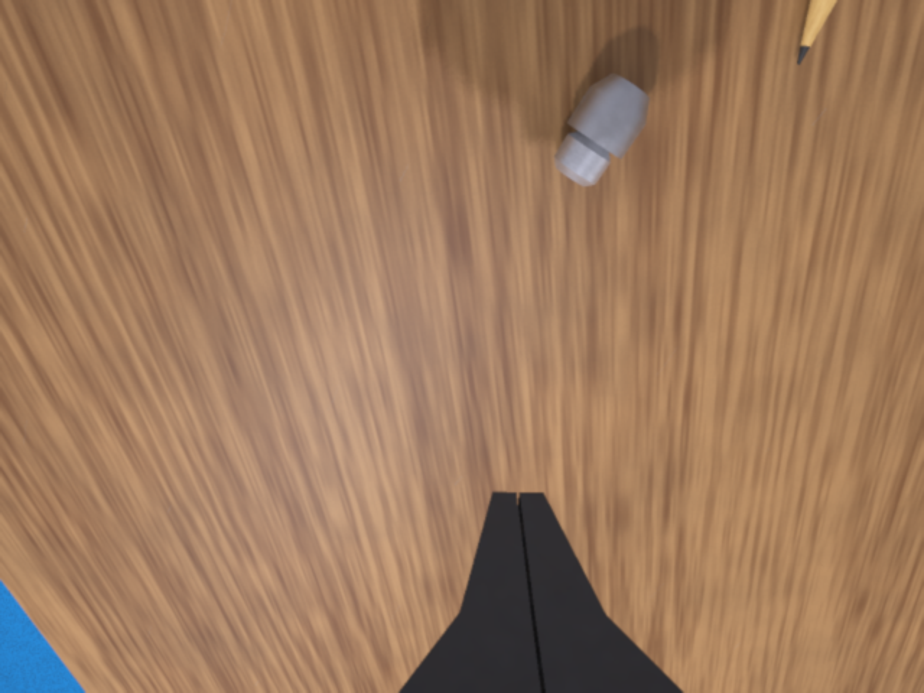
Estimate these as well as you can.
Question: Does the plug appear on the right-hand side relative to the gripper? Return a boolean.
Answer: True

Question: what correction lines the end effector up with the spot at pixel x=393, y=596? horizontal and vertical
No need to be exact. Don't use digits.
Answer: Fifty-three millimetres to the left / one hundred ninety-five millimetres down.

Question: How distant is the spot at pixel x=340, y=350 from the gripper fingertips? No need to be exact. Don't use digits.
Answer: One hundred forty-nine millimetres.

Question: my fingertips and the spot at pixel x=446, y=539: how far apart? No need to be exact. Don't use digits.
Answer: One hundred ninety-eight millimetres.

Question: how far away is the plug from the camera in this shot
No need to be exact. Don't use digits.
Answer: One hundred eighty-two millimetres.

